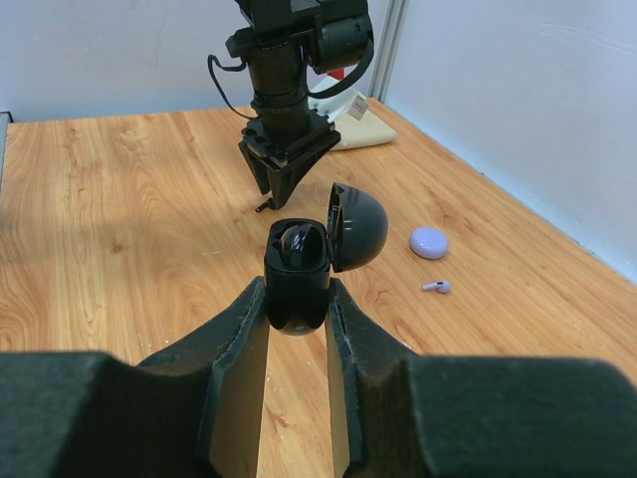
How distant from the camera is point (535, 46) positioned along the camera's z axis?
1.928 ft

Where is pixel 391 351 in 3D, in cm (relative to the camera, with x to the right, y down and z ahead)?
(1.6, 2.4, 8.0)

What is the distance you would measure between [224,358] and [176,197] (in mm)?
479

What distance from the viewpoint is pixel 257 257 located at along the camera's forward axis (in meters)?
0.452

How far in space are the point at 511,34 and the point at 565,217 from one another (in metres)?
0.307

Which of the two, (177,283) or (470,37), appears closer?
(177,283)

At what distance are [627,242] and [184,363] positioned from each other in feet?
2.145

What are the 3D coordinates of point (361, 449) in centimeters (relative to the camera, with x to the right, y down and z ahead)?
(0.7, 3.4, 6.1)

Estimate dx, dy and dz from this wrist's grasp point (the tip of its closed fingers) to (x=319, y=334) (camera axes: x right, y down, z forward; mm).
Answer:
(11, 77, 234)

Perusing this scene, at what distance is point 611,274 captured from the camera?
0.521 meters

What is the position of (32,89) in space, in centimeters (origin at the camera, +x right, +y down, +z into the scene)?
(-45.6, -23.7, 61.6)

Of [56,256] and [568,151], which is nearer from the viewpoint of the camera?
[56,256]

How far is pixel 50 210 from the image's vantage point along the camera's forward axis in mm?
464

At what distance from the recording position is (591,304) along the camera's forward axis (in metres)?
0.470

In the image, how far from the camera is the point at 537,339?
1.366 ft

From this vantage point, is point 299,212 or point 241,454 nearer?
point 241,454

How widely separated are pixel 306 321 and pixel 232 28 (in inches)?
27.95

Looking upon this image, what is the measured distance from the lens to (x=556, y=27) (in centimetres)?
55.6

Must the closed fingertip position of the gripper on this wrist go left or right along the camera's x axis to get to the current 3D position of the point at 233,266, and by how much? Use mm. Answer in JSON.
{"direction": "left", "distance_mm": 86}

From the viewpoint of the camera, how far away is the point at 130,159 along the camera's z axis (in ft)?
1.874

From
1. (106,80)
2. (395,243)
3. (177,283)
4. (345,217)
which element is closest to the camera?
(345,217)

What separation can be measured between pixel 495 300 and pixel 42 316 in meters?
0.474

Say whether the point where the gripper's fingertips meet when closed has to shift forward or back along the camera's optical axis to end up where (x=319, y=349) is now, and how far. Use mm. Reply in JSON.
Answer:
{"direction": "forward", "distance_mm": 221}

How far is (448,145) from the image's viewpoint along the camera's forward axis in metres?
0.785

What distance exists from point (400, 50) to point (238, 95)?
37.1cm

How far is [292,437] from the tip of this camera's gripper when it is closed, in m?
0.209

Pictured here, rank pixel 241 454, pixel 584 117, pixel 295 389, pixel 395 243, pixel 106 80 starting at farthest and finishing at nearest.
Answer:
pixel 106 80
pixel 584 117
pixel 395 243
pixel 295 389
pixel 241 454
